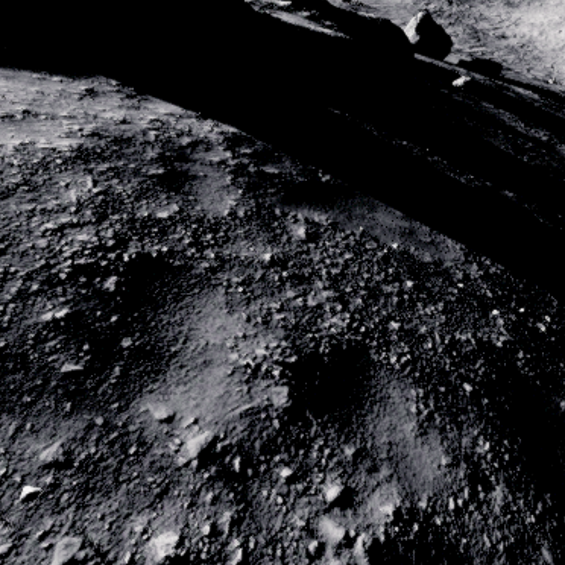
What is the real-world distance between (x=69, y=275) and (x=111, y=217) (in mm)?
654

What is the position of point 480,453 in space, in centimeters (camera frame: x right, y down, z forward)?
(91, 78, 246)

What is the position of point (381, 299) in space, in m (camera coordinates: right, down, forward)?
(0.64, 0.09, 3.28)

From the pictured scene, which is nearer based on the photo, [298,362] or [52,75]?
[298,362]

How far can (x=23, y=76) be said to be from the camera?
480cm

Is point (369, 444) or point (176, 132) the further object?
point (176, 132)

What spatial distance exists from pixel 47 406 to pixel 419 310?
2.38 m

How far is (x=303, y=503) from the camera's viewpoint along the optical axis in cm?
186

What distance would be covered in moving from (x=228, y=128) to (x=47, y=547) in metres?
4.48

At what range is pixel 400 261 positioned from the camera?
153 inches

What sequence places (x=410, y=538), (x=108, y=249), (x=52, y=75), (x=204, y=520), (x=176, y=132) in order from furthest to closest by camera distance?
1. (x=52, y=75)
2. (x=176, y=132)
3. (x=108, y=249)
4. (x=410, y=538)
5. (x=204, y=520)

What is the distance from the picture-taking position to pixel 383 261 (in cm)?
377

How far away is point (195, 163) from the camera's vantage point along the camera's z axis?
4.03 metres

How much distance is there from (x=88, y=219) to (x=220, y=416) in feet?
4.85

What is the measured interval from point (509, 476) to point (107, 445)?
1.79 m

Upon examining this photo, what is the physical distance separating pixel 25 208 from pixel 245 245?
1345 mm

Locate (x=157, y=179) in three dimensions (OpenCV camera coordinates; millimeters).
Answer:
(-946, -776, 3514)

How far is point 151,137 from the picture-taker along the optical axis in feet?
13.6

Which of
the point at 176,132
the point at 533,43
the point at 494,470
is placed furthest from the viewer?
the point at 533,43

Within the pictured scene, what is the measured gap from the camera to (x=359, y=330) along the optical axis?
9.49 ft

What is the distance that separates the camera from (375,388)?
99.8 inches

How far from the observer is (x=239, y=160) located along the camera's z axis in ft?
14.7

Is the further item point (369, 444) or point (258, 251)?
point (258, 251)
